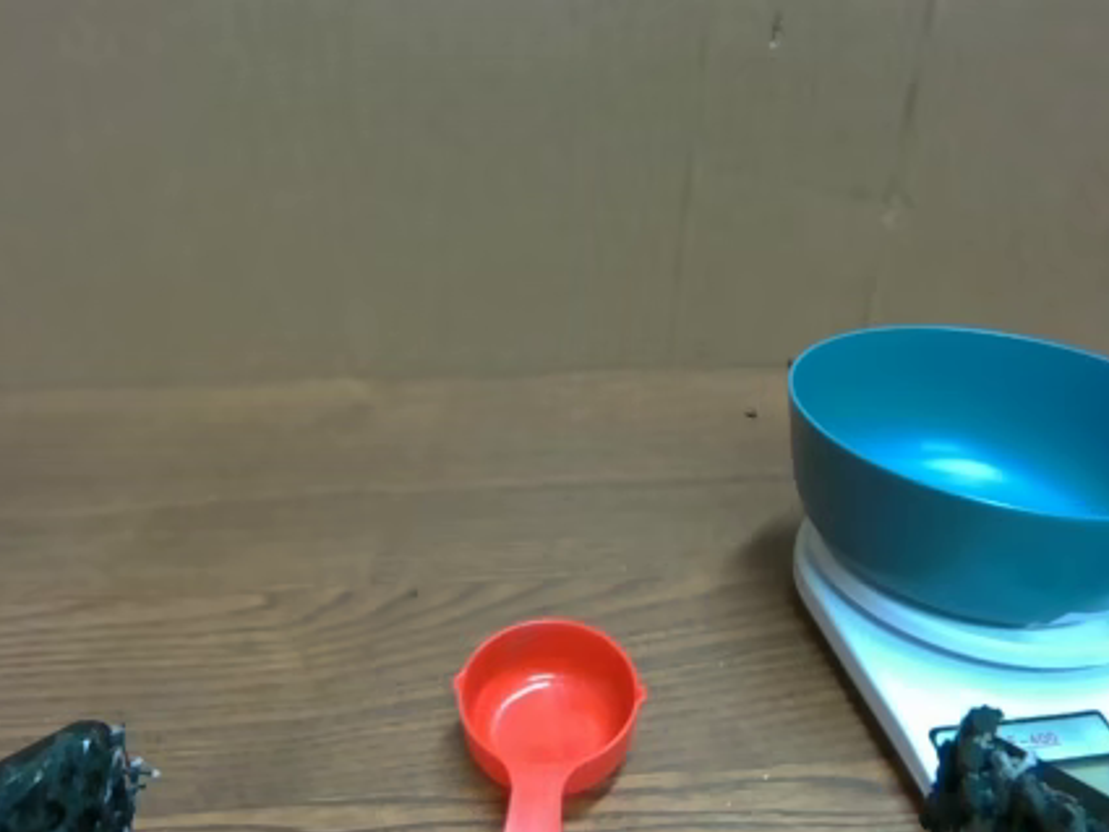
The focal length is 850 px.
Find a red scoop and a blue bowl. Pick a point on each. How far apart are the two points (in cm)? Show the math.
Red scoop: pixel (551, 692), depth ≈ 32.5 cm
Blue bowl: pixel (1021, 478), depth ≈ 39.6 cm
Offset in the image plane ≈ 23.6 cm
Depth offset = 39.6 − 32.5 = 7.1 cm
Distance = √(offset in the image plane² + depth offset²) = √(23.6² + 7.1²) = 24.6 cm
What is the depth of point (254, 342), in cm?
58.2
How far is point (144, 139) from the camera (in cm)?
51.0
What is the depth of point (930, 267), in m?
0.61
